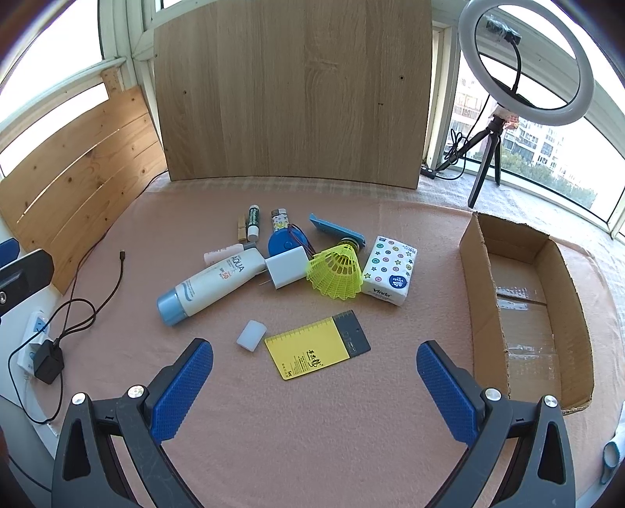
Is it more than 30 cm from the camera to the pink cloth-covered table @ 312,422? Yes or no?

no

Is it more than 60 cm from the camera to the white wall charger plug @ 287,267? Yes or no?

no

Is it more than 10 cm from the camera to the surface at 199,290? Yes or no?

yes

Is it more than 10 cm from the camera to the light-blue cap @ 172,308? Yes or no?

yes

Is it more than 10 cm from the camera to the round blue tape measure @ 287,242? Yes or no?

yes

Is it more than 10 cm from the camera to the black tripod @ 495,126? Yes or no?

yes

